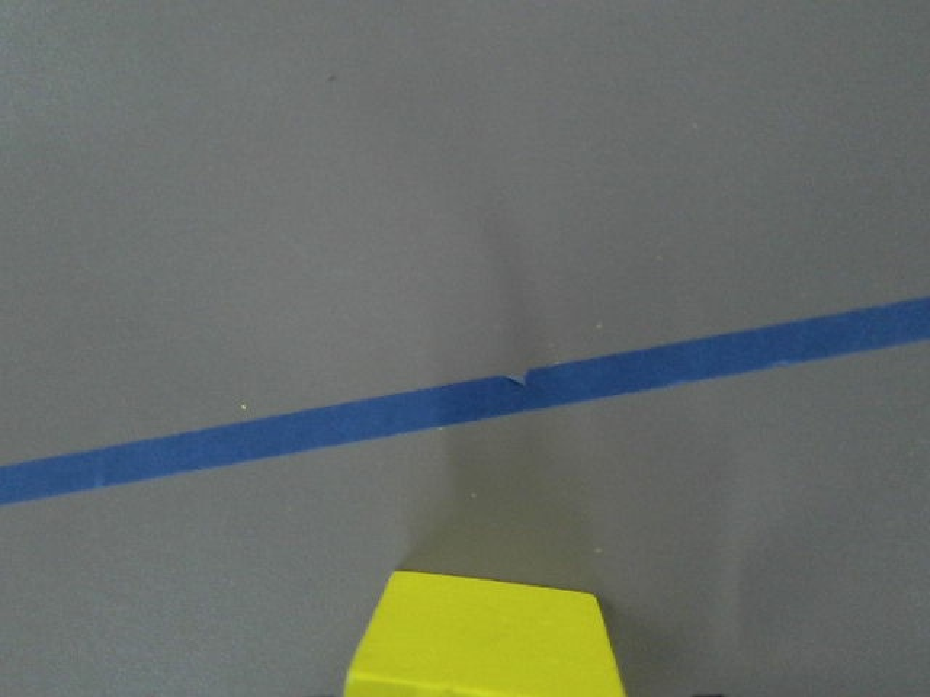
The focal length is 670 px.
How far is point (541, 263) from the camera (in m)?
0.160
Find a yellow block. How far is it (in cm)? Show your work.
Location: (446, 635)
Endpoints: (366, 633), (606, 633)
Size in pixels = 606 − 366 = 240 px
Real size ≈ 5.1 cm
Depth = focal length × real size ÷ size in pixels = 670 × 5.1 ÷ 240 = 14.2 cm
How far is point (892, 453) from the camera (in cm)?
15.9
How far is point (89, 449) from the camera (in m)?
0.169
